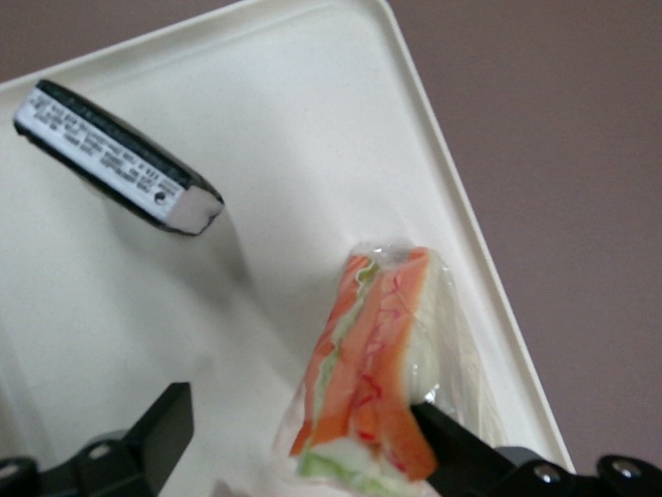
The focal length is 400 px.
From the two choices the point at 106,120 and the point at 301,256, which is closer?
the point at 106,120

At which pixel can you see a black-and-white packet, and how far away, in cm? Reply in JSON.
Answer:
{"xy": [118, 154], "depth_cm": 15.7}

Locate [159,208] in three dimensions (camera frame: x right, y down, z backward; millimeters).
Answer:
(-70, -16, -158)

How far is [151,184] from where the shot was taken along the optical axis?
158 mm

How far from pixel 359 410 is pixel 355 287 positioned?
0.071 metres

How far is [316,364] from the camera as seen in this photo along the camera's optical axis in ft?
0.507

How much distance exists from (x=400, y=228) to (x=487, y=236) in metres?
0.050

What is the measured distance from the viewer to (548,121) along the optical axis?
0.743ft

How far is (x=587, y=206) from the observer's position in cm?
22.6

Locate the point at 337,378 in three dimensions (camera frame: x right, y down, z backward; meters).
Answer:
(0.001, 0.045, -0.139)

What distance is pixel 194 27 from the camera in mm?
211

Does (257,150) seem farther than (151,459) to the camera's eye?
Yes

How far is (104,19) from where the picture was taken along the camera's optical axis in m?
0.212

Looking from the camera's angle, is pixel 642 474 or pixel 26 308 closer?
pixel 642 474

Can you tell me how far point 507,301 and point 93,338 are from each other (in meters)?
0.220

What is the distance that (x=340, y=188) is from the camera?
21.7 cm

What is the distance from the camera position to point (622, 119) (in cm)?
22.9

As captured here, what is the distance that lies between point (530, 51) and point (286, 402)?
0.240 m
